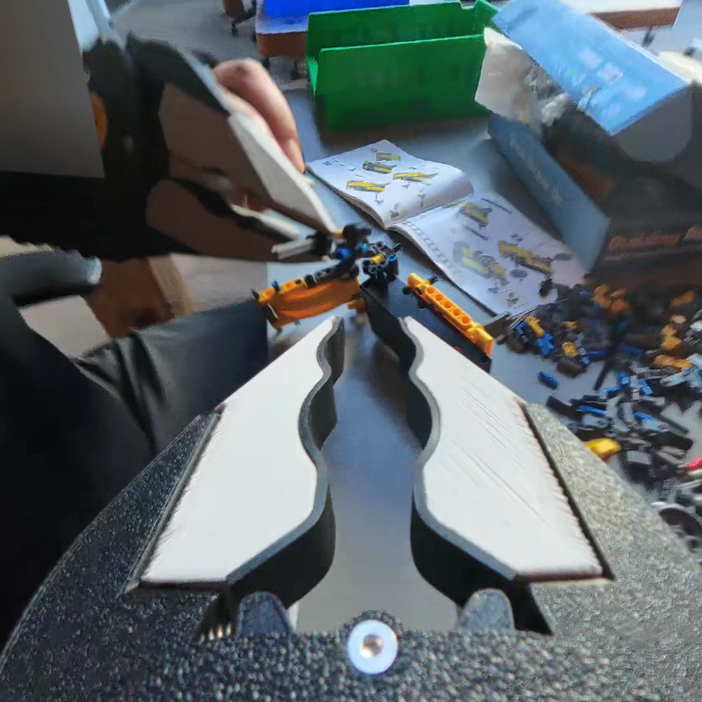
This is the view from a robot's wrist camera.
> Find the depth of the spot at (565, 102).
41.7 centimetres
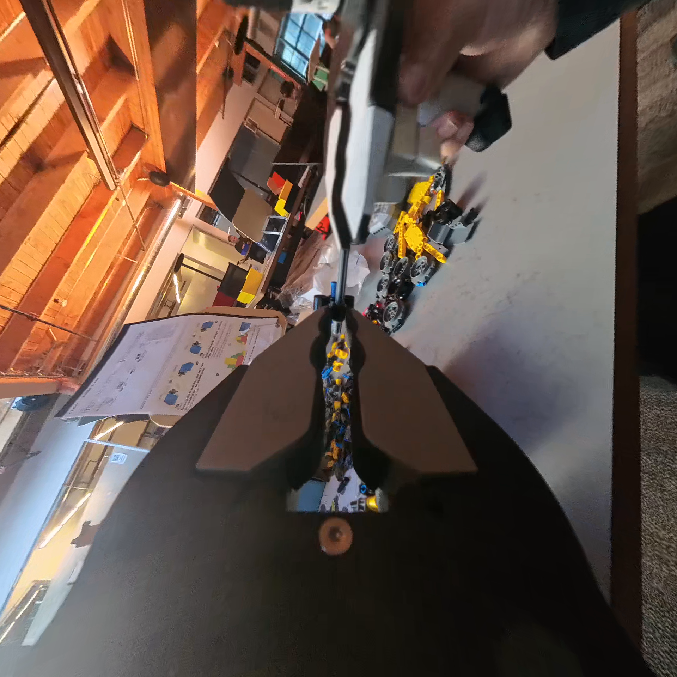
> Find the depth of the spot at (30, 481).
483.8 centimetres
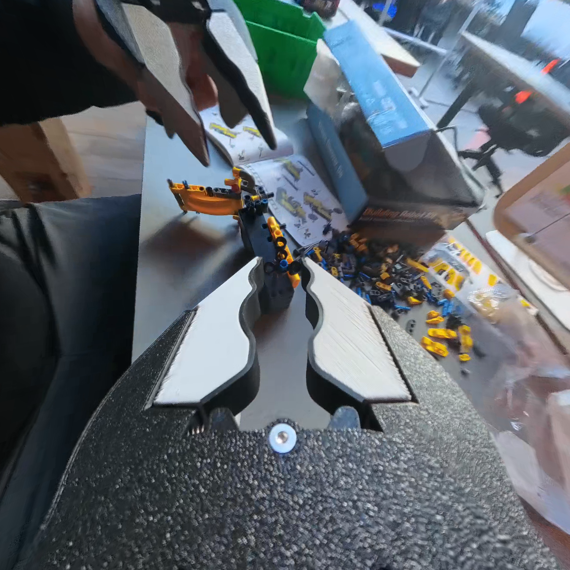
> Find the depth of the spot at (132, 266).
35.1 centimetres
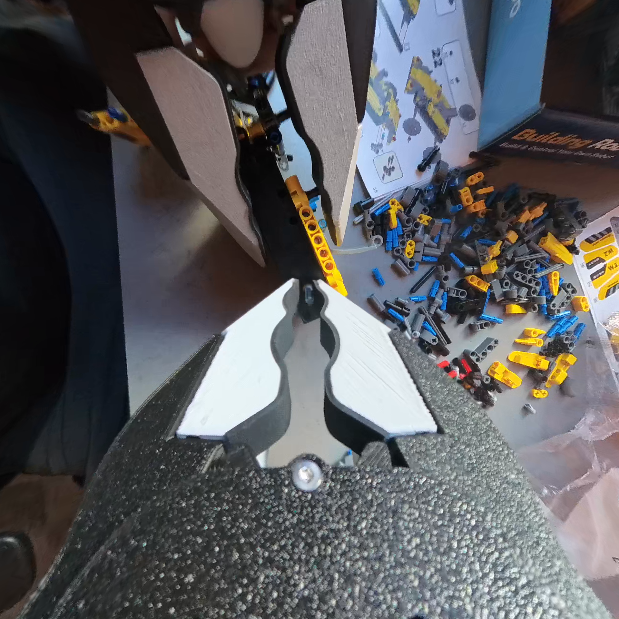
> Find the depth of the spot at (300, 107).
10.7 centimetres
